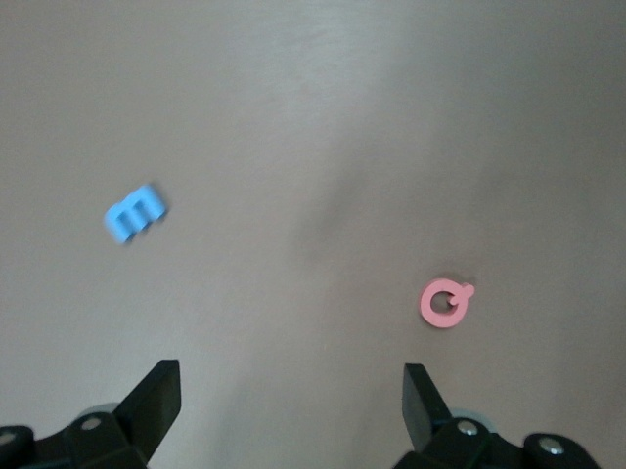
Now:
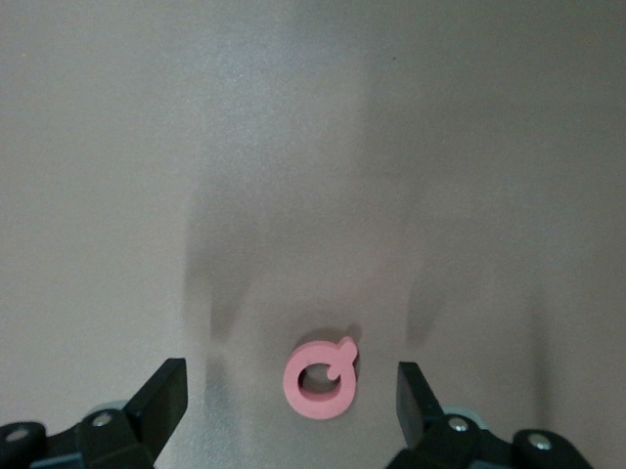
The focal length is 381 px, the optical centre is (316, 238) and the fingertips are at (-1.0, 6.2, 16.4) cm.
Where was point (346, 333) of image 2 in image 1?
[468, 280]
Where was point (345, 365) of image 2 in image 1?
[463, 298]
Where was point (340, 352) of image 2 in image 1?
[463, 289]
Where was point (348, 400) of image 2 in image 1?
[459, 318]
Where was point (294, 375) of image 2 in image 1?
[432, 294]
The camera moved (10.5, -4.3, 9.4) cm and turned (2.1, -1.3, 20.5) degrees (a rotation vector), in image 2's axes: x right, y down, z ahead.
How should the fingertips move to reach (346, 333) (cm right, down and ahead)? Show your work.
In image 1: (468, 280)
Lens distortion: small
Without the rotation = (468, 280) rotated by (-2.1, 1.3, -20.5) degrees = (486, 236)
Shift in x = 486 - 346 = 140 px
Pixels from centre = 486 - 316 = 170 px
Depth = (focal length * move right - pixels from centre * move ahead) / shift = (381 * 10.5 - 170 * 9.4) / 140 = (4000.5 - 1598) / 140 = 2402.5 / 140 = 17.2 cm
Right of the camera = (x - centre x) * depth / focal length = (346 - 316) * 17.2 / 381 = 1.4 cm
Down from the camera = (y - centre y) * depth / focal length = (333 - 238) * 17.2 / 381 = 4.3 cm
Offset = (right, down, depth) - fingertips = (1.4, 4.3, 17.2) - (-1.0, 6.2, 16.4) = (2.4, -1.9, 0.8) cm
Between the fingers? no
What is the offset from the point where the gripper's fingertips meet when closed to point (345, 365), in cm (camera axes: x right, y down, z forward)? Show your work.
In image 1: (463, 298)
Lens distortion: small
Without the rotation = (463, 298) rotated by (-2.1, 1.3, -20.5) degrees = (488, 255)
Shift in x = 488 - 345 = 143 px
Pixels from centre = 488 - 316 = 172 px
Depth = (focal length * move right - pixels from centre * move ahead) / shift = (381 * 10.5 - 172 * 9.4) / 143 = (4000.5 - 1616.8) / 143 = 2383.7 / 143 = 16.7 cm
Right of the camera = (x - centre x) * depth / focal length = (345 - 316) * 16.7 / 381 = 1.3 cm
Down from the camera = (y - centre y) * depth / focal length = (365 - 238) * 16.7 / 381 = 5.6 cm
Offset = (right, down, depth) - fingertips = (1.3, 5.6, 16.7) - (-1.0, 6.2, 16.4) = (2.3, -0.6, 0.3) cm
Between the fingers? maybe
